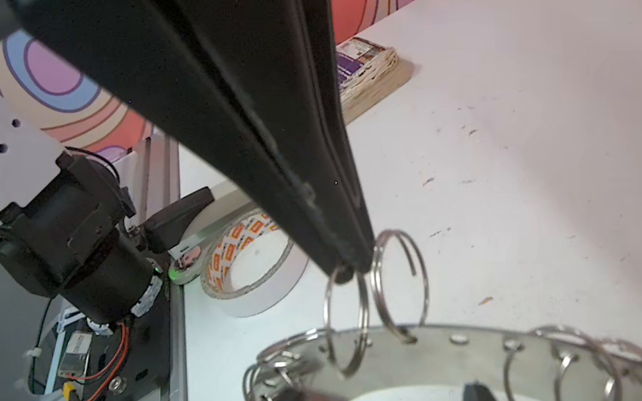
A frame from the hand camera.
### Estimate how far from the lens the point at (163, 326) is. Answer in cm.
It's roughly 42.5 cm from the lens.

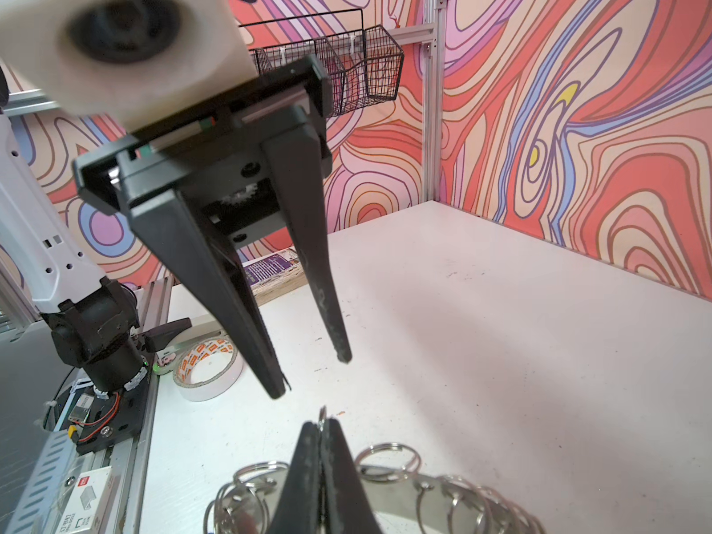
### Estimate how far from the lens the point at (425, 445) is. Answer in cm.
It's roughly 31.0 cm from the lens.

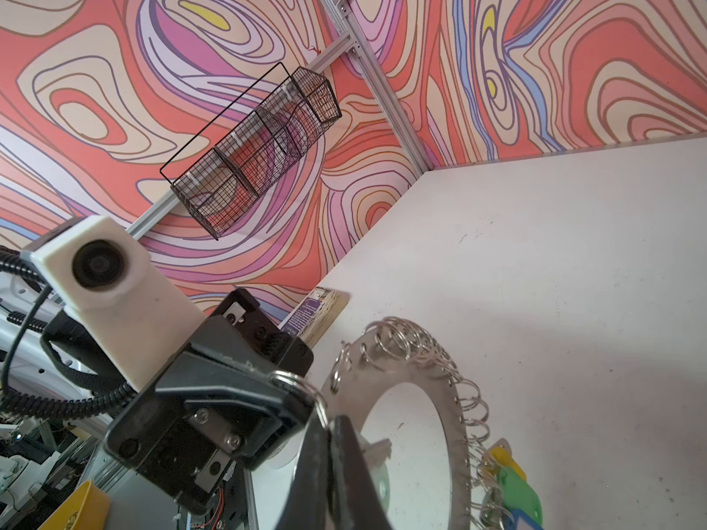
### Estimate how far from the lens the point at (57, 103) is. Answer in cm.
It's roughly 50.7 cm from the lens.

